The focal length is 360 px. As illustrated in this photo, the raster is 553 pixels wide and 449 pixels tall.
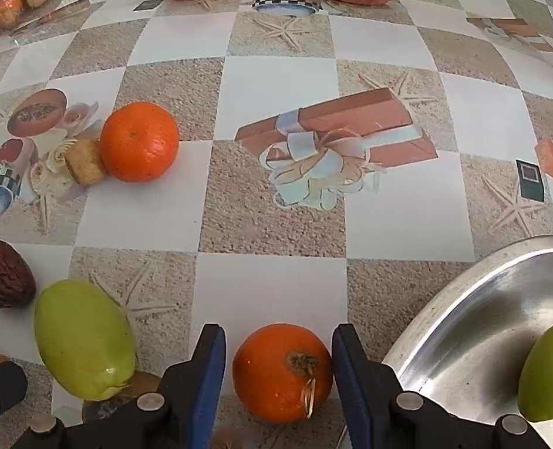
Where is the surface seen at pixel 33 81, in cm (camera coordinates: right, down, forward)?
(-18.0, -10.9, 20.9)

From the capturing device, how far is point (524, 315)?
13.7cm

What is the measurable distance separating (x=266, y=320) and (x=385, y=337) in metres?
0.051

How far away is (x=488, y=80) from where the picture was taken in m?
0.195

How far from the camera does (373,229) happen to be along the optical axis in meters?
0.160

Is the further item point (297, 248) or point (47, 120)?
point (47, 120)

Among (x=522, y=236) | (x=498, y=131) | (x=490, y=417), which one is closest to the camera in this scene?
(x=490, y=417)

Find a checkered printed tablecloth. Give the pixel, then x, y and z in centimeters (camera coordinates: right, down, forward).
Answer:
[276, 85], at (0.0, -7.8, 19.1)

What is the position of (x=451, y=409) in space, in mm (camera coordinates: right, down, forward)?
(74, 78, 125)

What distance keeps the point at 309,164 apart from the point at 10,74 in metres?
0.254

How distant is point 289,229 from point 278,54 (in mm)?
114

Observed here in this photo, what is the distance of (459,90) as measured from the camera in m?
0.190

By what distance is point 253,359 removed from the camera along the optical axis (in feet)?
0.365

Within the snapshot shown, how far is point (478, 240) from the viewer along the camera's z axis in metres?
0.158

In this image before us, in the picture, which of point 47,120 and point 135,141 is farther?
point 47,120

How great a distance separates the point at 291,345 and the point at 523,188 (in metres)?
0.158

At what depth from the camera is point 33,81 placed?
208mm

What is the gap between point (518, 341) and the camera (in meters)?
0.135
